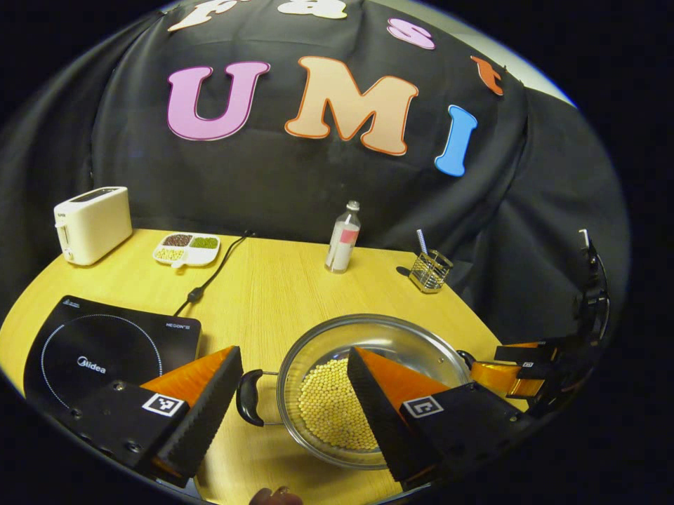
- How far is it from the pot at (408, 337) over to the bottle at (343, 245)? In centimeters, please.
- 28.0 cm
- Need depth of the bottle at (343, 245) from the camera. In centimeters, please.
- 51.2 cm
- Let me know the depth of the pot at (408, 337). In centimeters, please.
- 30.1 cm
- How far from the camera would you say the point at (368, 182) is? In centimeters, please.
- 61.2 cm
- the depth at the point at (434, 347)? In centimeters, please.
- 28.5 cm
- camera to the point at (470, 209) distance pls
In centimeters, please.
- 71.2 cm
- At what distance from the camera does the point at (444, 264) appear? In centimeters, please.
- 58.6 cm
